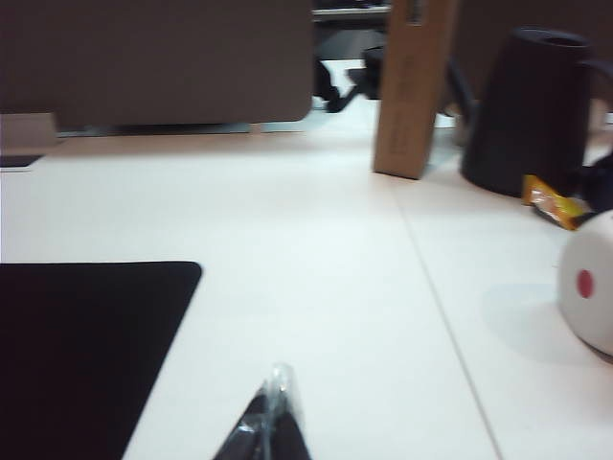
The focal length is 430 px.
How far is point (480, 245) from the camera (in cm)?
42.3
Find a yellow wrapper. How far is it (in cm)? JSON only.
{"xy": [555, 201], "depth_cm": 46.7}
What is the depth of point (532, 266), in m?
0.391
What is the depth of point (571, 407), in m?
0.262
